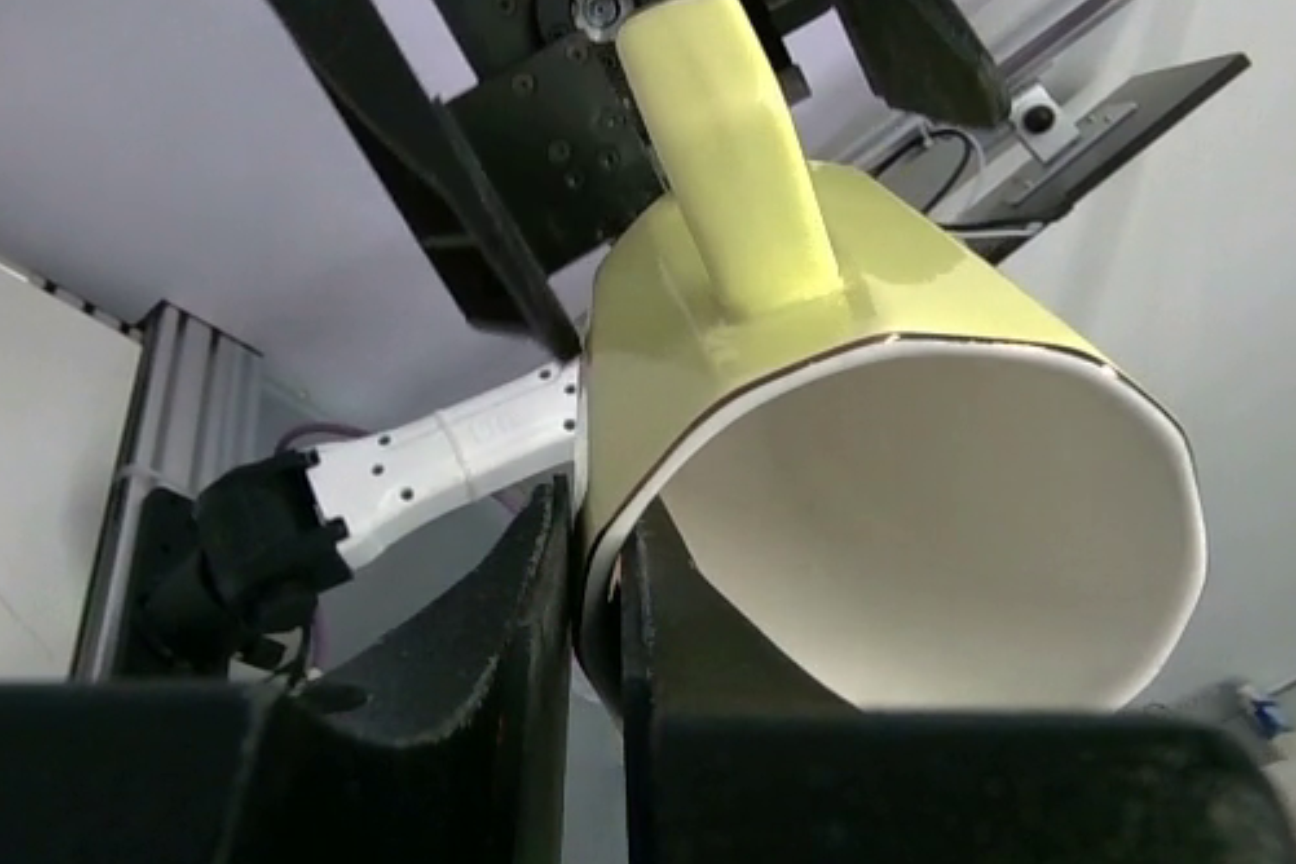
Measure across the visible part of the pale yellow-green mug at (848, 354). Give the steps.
Actual size ≈ 7.9 cm
Edges: (591, 327), (1134, 385)
Size in pixels = √((1134 - 591)² + (385 - 327)²) = 546 px
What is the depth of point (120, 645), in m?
0.584
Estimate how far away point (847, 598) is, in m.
0.171
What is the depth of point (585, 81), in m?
0.247
